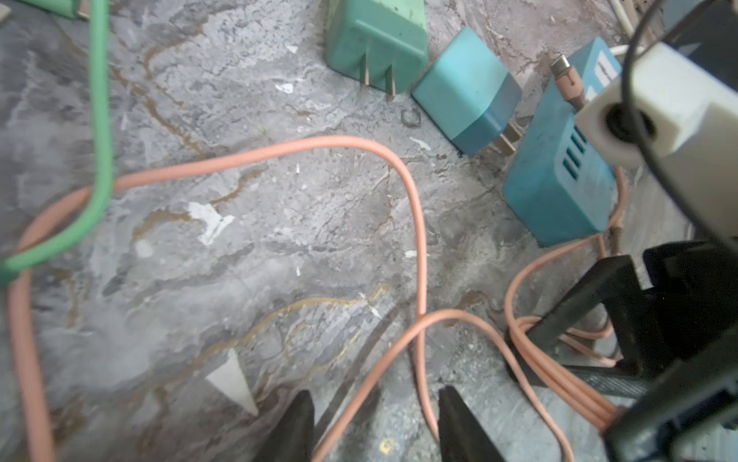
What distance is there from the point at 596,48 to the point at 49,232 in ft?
0.992

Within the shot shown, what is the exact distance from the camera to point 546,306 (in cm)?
16.5

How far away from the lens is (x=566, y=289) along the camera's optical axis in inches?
7.00

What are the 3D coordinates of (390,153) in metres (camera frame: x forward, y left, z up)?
(0.124, -0.009, 0.030)

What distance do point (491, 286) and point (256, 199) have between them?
0.384ft

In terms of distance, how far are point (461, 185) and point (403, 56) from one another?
6.6 cm

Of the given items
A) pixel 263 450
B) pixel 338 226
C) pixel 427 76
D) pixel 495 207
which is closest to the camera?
pixel 263 450

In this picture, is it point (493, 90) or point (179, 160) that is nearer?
point (179, 160)

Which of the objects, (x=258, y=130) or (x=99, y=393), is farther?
(x=258, y=130)

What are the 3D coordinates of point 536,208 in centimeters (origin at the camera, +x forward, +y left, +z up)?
(16.0, -9.2, 1.1)

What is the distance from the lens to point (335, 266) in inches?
4.47

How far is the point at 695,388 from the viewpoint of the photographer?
75 mm

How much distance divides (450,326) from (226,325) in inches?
3.55

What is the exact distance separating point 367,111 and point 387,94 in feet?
0.055

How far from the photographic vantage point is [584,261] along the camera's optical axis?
0.193 m

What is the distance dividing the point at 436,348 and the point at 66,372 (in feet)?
0.382

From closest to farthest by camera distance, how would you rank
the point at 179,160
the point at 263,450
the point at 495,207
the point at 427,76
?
the point at 263,450
the point at 179,160
the point at 427,76
the point at 495,207

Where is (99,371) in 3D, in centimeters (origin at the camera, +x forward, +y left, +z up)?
(7.8, 6.9, -3.4)

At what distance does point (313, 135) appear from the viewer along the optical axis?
0.402 ft

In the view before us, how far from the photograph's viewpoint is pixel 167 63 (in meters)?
0.103

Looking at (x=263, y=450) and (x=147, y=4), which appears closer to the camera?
(x=263, y=450)

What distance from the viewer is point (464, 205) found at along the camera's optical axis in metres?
0.153

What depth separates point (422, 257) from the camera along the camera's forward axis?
0.126 meters
